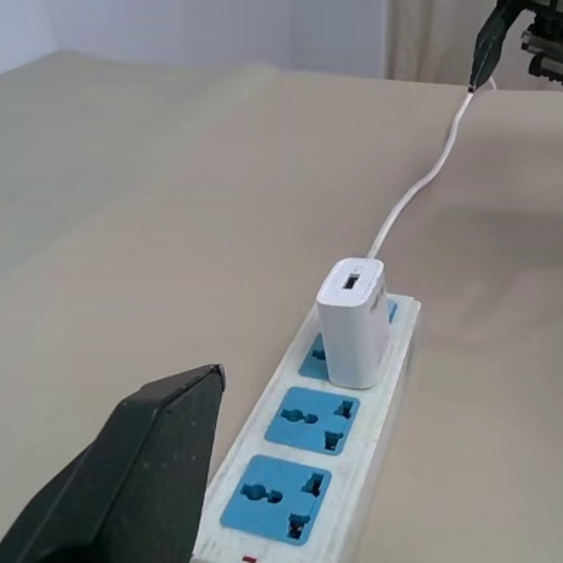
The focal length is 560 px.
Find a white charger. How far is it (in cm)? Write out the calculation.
Location: (354, 323)
Endpoints: (350, 257), (356, 388)
Apparent span = sqrt((356 - 350)^2 + (388 - 257)^2) = 131 px
Actual span: about 5.9 cm
Distance = focal length * actual span / apparent span = 560 * 5.9 / 131 = 25.2 cm
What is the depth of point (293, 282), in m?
0.373
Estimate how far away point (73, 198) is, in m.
0.459
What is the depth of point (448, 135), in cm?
56.4
